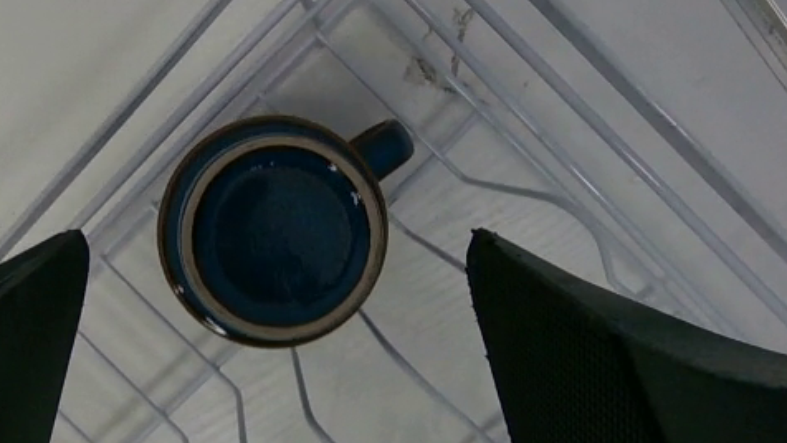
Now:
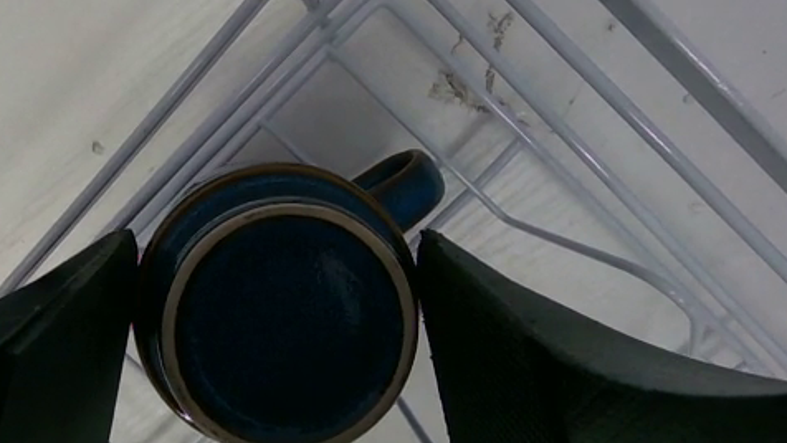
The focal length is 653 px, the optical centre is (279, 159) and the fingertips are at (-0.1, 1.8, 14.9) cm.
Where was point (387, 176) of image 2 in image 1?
[362, 136]
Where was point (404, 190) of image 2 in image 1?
[377, 145]
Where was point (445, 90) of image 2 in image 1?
[417, 73]
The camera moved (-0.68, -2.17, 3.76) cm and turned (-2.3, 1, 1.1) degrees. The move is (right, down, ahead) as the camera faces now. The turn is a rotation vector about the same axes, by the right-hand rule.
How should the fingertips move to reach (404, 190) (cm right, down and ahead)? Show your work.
Match in image 1: (377, 145)
Lens distortion: small
Corrected for the turn = (377, 145) rotated by (2.3, -1, -1.1) degrees = (365, 117)
Disparity in y = 117 - 190 = -73 px
Pixels from centre = 117 - 159 = -42 px
Depth = (focal length * move down - pixels from centre * move ahead) / disparity = (653 * (-2.17) - (-42) * 3.76) / (-73) = (-1417.01 - (-157.92)) / (-73) = -1259.09 / (-73) = 17.2 cm
Right of the camera = (x - centre x) * depth / focal length = (404 - 279) * 17.2 / 653 = 3.3 cm
Down from the camera = (y - centre y) * depth / focal length = (190 - 159) * 17.2 / 653 = 0.8 cm
From the fingertips = (right, down, depth) - fingertips = (3.3, 0.8, 17.2) - (-0.1, 1.8, 14.9) = (3.4, -1.0, 2.3) cm
Between the fingers? no
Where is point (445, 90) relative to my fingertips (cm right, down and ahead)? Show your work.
Match in image 1: (417, 73)
Lens distortion: small
Corrected for the turn = (417, 73) rotated by (2.3, -1, -1.1) degrees = (404, 44)
Disparity in y = 44 - 90 = -46 px
Pixels from centre = 44 - 159 = -115 px
Depth = (focal length * move down - pixels from centre * move ahead) / disparity = (653 * (-2.17) - (-115) * 3.76) / (-46) = (-1417.01 - (-432.4)) / (-46) = -984.61 / (-46) = 21.4 cm
Right of the camera = (x - centre x) * depth / focal length = (445 - 279) * 21.4 / 653 = 5.4 cm
Down from the camera = (y - centre y) * depth / focal length = (90 - 159) * 21.4 / 653 = -2.3 cm
From the fingertips = (right, down, depth) - fingertips = (5.4, -2.3, 21.4) - (-0.1, 1.8, 14.9) = (5.5, -4.1, 6.5) cm
Between the fingers? no
